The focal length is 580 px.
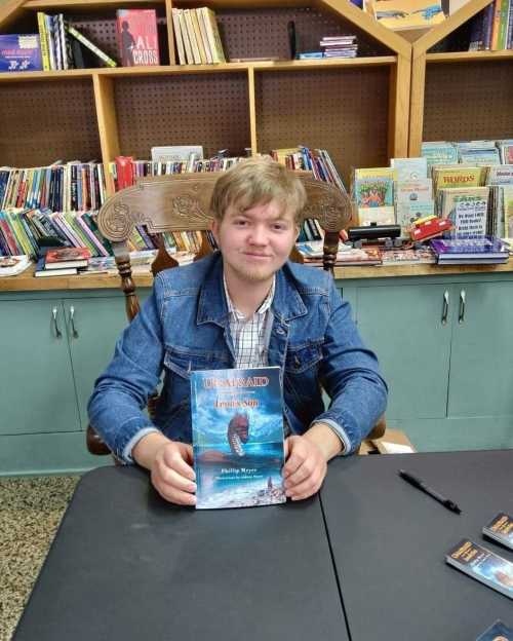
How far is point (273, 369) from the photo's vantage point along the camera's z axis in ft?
2.73

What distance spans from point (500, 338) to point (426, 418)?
1.44 feet

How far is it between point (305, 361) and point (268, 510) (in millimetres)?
450

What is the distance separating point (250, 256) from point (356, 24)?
1674 millimetres

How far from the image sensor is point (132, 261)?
2316mm

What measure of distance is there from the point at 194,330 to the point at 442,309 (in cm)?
134

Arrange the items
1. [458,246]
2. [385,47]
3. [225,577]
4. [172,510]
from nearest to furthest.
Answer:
[225,577] → [172,510] → [458,246] → [385,47]

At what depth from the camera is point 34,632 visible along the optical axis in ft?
2.17

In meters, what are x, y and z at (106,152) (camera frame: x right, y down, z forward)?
(-0.64, -0.72, 2.48)

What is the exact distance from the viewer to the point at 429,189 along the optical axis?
241 cm

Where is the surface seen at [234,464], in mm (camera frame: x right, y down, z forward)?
(-32, 211, 849)

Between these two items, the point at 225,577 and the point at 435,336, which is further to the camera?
the point at 435,336

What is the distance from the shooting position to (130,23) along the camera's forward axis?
7.66ft

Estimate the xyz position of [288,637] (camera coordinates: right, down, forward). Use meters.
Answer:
(0.04, 0.35, 0.64)

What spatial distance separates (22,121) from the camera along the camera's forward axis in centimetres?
272

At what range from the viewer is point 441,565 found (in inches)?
29.4

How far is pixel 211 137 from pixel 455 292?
134 centimetres

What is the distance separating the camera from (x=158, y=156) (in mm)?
2596

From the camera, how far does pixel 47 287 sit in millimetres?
2152

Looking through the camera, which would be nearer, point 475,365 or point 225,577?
point 225,577

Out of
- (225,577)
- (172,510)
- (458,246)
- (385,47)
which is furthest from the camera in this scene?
(385,47)

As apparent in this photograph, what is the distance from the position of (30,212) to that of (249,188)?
5.33 feet

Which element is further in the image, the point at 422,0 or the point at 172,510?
the point at 422,0
